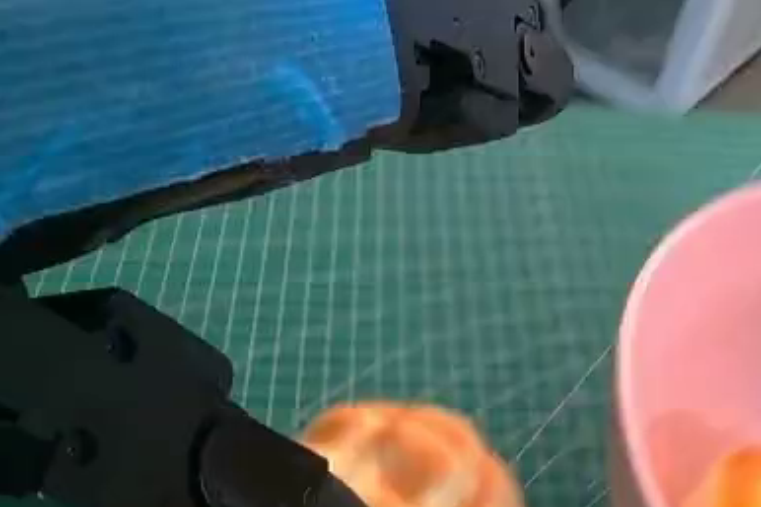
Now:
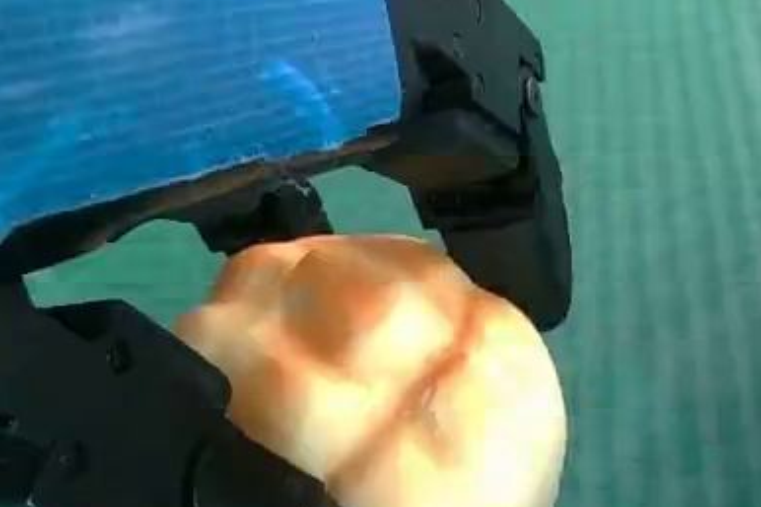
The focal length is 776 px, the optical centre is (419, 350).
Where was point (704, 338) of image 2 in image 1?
[515, 448]
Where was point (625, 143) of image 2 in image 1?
[454, 281]
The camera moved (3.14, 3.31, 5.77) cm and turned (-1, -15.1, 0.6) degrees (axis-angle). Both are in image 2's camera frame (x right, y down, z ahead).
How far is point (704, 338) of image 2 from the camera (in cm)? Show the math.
In image 1: (515, 448)
Lens distortion: small
Without the rotation = (515, 448) rotated by (1, 15.1, -0.6) degrees = (736, 438)
Shift in y = 438 - 338 = 100 px
Pixels from centre = 438 - 350 = 88 px
Depth = (focal length × move down - pixels from centre × move ahead) / shift = (776 × 3.31 - 88 × 5.77) / 100 = (2568.56 - 507.76) / 100 = 2060.8 / 100 = 20.6 cm
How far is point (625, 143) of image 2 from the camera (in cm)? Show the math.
In image 1: (454, 281)
Lens distortion: small
Without the rotation = (454, 281) rotated by (1, 15.1, -0.6) degrees = (666, 262)
Shift in y = 262 - 143 = 119 px
Pixels from centre = 262 - 350 = -88 px
Depth = (focal length × move down - pixels from centre × move ahead) / shift = (776 × 3.31 - (-88) × 5.77) / 119 = (2568.56 - (-507.76)) / 119 = 3076.32 / 119 = 25.9 cm
